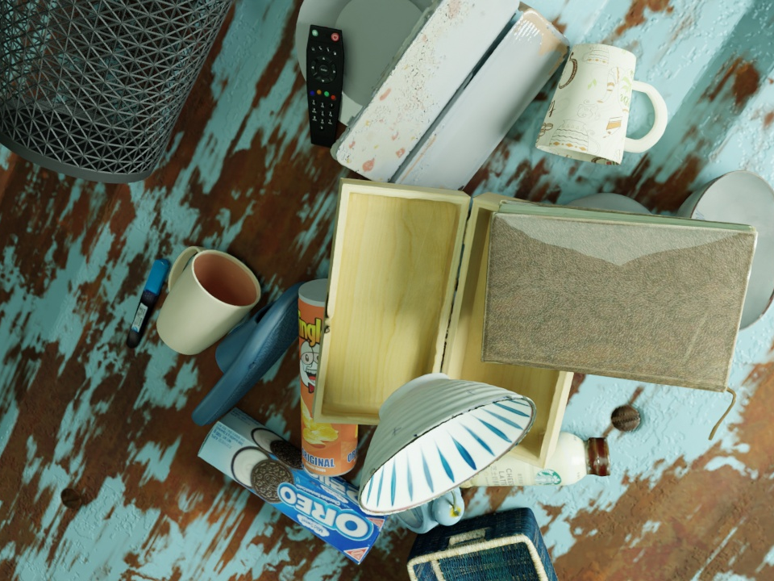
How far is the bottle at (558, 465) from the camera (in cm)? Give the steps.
Edge pixels: (474, 476), (610, 472)
True size ≈ 14.4 cm
Apparent size = sqrt((610 - 474)^2 + (476 - 472)^2) = 136 px
Focal length ≈ 740 px
Depth = focal length * true size / apparent size = 740 * 14.4 / 136 = 78.4 cm
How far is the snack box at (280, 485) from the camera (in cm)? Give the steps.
Edge pixels: (211, 427), (377, 538)
True size ≈ 23.2 cm
Apparent size = sqrt((377 - 211)^2 + (538 - 427)^2) = 200 px
Depth = focal length * true size / apparent size = 740 * 23.2 / 200 = 85.8 cm
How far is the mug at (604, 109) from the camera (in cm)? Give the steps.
Edge pixels: (623, 49), (580, 160)
True size ≈ 11.3 cm
Apparent size = sqrt((623 - 580)^2 + (160 - 49)^2) = 119 px
Depth = focal length * true size / apparent size = 740 * 11.3 / 119 = 70.3 cm
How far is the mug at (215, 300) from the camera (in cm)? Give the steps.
Edge pixels: (237, 258), (165, 344)
True size ≈ 12.5 cm
Apparent size = sqrt((237 - 165)^2 + (344 - 258)^2) = 112 px
Depth = focal length * true size / apparent size = 740 * 12.5 / 112 = 82.6 cm
